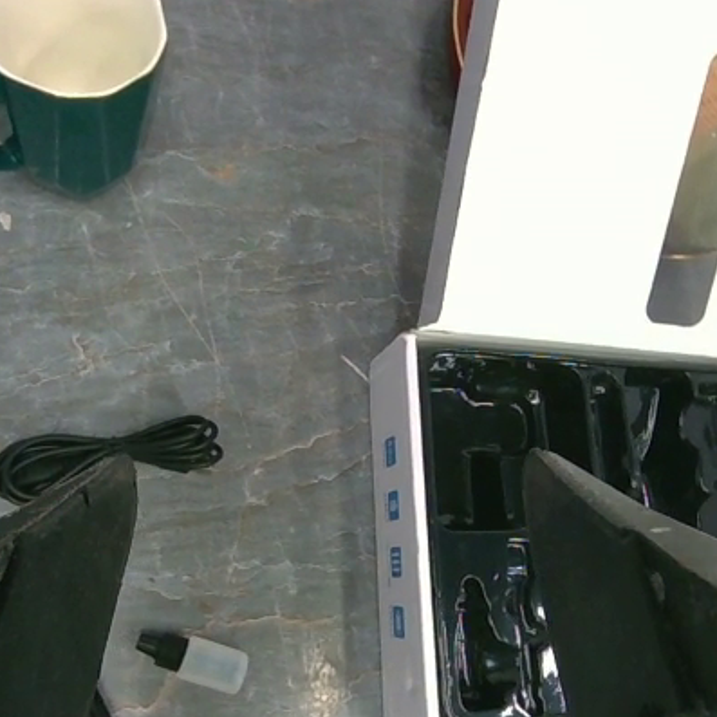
> Which way do you tap the small bottle at (192, 661), right or left in this view, to close the gap between it and the green mug at (65, 56)?
Left
> Tap the small bottle at (192, 661) on its left side, camera view. Does the small bottle at (192, 661) end up farther or closer, relative to the green mug at (65, 56)?
Farther
> If only the left half of the picture were blacked out, would the black tray at (483, 490) be mostly blacked out too?
No
> To push the black tray at (483, 490) off the nearer of the photo's left and right edges, which side of it do I poke, left or right?
Left
